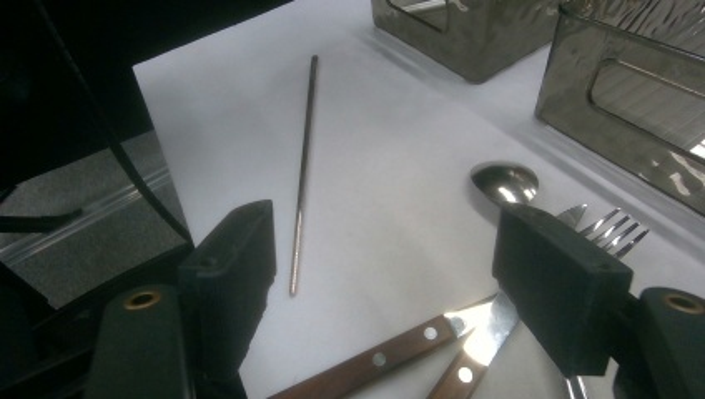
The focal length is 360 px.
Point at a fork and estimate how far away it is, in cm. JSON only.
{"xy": [616, 228], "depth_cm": 19.3}
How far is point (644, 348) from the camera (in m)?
0.058
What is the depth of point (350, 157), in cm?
26.2
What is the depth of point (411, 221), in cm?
22.0
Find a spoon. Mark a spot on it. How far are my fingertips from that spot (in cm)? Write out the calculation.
Where the fingertips would meet: pixel (380, 220), depth ~ 11.2 cm
Spoon: pixel (504, 180), depth ~ 22.0 cm
Ahead = object depth - fingertip depth = 22.0 - 11.2 = 10.8 cm
Right of the fingertips ~ 8.4 cm
Down from the fingertips ~ -1.8 cm
Straight-line distance = sqrt(ahead**2 + right**2 + down**2) = sqrt(10.8**2 + 8.4**2 + (-1.8)**2) = 13.8 cm
